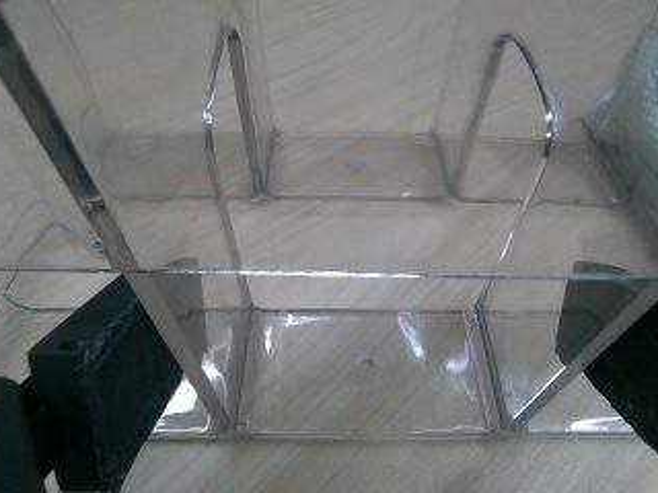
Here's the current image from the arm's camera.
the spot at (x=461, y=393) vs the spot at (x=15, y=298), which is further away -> spot at (x=15, y=298)
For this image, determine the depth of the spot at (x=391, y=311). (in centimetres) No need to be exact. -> 16
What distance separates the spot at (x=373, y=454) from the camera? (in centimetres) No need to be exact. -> 13
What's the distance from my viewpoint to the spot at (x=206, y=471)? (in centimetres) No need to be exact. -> 11
